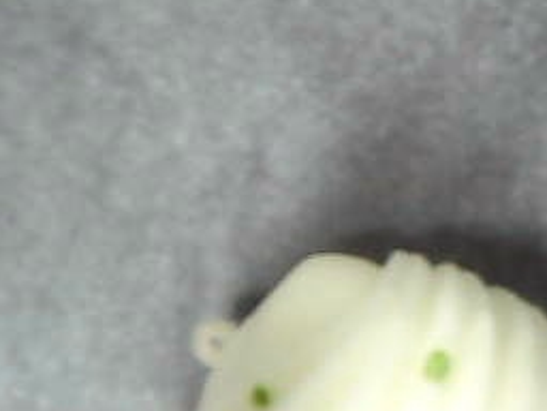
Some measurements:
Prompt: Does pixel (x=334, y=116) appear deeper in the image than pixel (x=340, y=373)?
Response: Yep

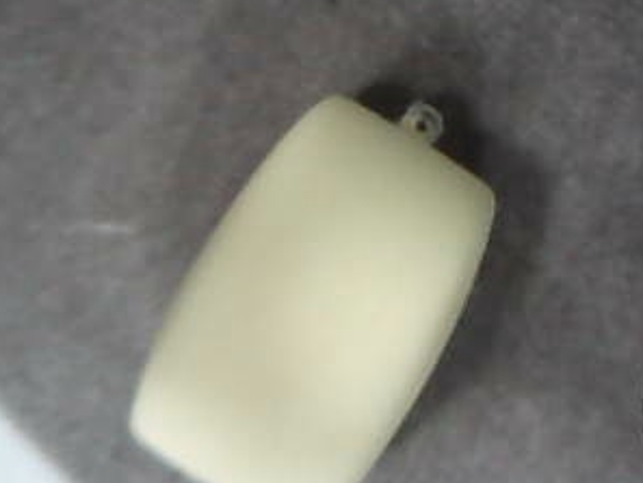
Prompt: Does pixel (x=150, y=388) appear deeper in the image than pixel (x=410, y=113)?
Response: Nope

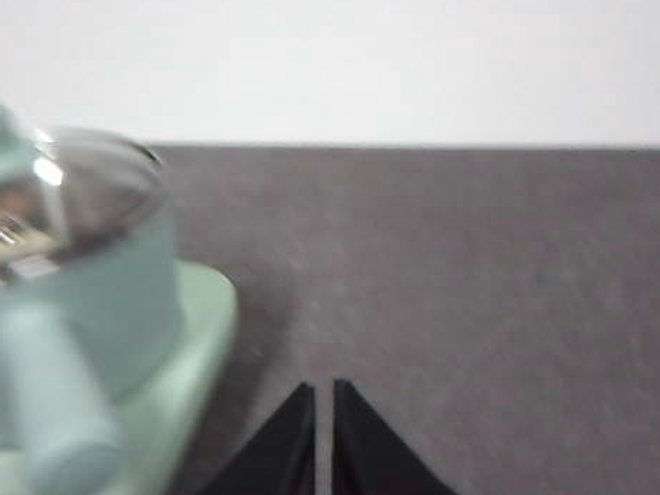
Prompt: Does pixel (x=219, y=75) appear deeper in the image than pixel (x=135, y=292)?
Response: Yep

